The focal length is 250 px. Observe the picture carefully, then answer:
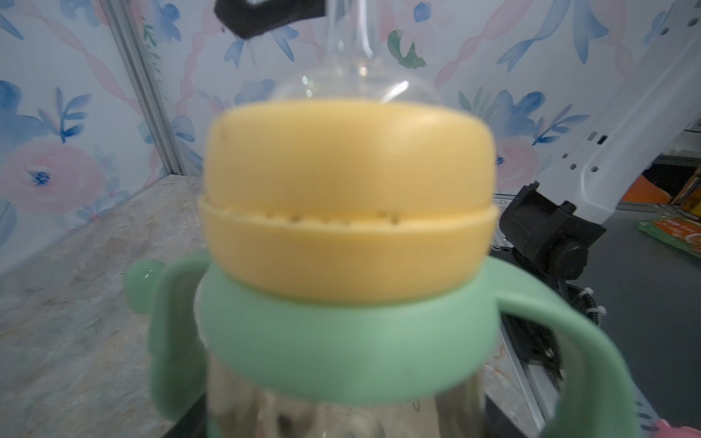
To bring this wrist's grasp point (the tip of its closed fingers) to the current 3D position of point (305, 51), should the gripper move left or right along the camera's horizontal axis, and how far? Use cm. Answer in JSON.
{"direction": "left", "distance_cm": 8.4}

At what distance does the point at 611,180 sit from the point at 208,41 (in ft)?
2.288

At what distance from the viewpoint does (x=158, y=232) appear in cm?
45.1

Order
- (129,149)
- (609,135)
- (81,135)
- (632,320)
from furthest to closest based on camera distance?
1. (129,149)
2. (81,135)
3. (632,320)
4. (609,135)

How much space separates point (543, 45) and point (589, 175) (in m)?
0.328

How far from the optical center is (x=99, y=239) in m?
0.429

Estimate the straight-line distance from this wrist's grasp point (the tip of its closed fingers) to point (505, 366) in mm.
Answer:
282

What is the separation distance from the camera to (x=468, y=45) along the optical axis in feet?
1.463

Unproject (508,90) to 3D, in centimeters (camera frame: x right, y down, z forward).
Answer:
(31.6, -24.0, 47.5)

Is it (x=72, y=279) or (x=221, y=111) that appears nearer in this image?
(x=72, y=279)

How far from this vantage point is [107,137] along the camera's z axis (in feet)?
1.694

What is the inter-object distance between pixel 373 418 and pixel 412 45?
54.8 centimetres

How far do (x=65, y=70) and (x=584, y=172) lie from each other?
799 mm

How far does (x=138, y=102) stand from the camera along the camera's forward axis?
0.572 m

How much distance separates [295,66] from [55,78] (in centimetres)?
41.9

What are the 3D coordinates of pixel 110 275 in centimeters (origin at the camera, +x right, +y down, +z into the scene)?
(-35.5, 7.5, 36.9)

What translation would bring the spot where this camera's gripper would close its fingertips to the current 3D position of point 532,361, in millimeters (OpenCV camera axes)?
(216, 100, 188)

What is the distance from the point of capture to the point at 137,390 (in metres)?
0.253

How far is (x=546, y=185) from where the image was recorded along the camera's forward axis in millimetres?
275

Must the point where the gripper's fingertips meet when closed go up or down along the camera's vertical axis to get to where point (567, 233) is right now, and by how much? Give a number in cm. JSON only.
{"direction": "up", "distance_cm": 4.0}

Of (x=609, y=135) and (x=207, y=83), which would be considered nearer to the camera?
(x=609, y=135)

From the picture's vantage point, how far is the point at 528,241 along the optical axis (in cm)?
27.7

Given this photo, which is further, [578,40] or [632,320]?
[578,40]

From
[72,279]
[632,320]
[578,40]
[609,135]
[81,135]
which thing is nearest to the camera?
[609,135]

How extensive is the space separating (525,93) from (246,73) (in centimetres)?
57.9

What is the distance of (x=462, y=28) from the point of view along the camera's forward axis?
0.435 meters

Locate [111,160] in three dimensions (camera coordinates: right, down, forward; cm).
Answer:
(-50.5, -12.7, 52.8)
